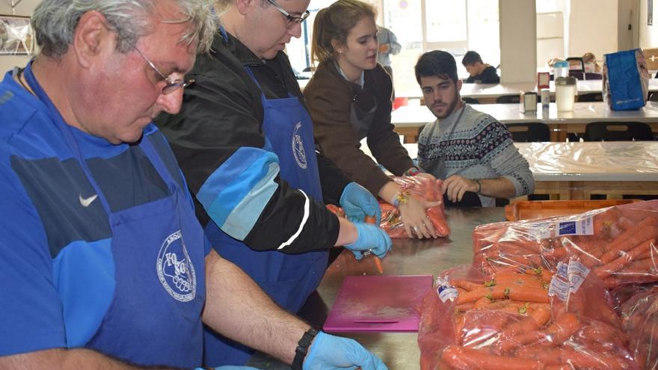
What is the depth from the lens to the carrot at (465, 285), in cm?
163.4
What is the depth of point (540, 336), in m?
1.332
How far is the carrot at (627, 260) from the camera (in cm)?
162.0
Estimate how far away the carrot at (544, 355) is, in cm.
129.2
